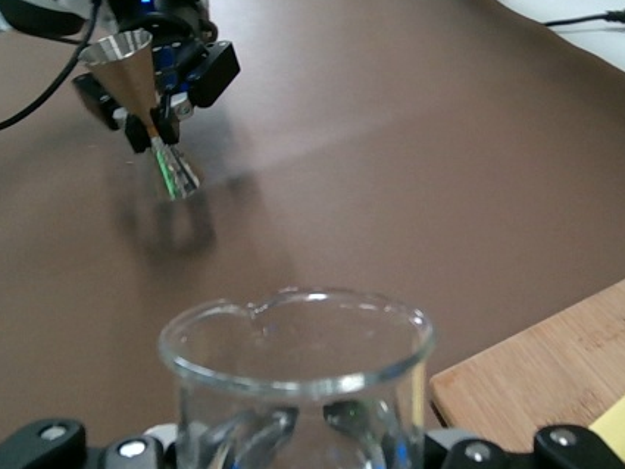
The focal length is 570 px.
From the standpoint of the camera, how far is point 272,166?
544 millimetres

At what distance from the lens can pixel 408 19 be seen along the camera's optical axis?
727 mm

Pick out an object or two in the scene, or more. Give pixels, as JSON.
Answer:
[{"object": "beaker", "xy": [297, 403]}]

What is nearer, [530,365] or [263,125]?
[530,365]

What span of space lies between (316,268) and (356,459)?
317 millimetres

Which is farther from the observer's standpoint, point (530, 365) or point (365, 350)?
point (530, 365)

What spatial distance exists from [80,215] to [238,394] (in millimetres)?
494

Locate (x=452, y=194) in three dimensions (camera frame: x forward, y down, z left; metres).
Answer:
(0.453, -0.032, -0.113)

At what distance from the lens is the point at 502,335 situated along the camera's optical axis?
344mm

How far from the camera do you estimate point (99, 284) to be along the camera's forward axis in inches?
18.75

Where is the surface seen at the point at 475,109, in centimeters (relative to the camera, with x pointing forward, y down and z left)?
(53.6, -12.2, -15.9)

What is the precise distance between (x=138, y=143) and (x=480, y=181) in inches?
10.49

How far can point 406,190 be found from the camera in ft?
1.548

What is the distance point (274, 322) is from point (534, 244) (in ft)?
0.908

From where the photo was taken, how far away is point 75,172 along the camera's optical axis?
0.624m

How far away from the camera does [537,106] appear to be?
51.6 cm

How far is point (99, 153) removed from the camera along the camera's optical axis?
643 millimetres

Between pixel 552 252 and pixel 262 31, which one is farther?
pixel 262 31
